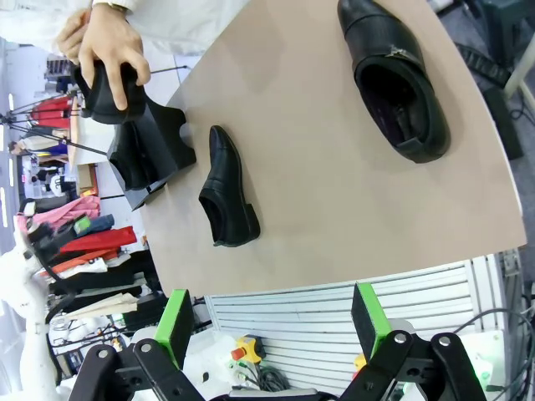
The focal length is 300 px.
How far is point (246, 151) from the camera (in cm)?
63.8
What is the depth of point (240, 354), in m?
0.921
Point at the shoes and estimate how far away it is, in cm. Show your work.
Pixel: (226, 187)
Opposite edges: (199, 193), (242, 181)
Apparent size = √((242 − 199)² + (193 − 181)²) = 45 px
Real size ≈ 9.6 cm
Distance from the camera = focal length × real size ÷ apparent size = 300 × 9.6 ÷ 45 = 64.0 cm
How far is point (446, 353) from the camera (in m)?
0.081
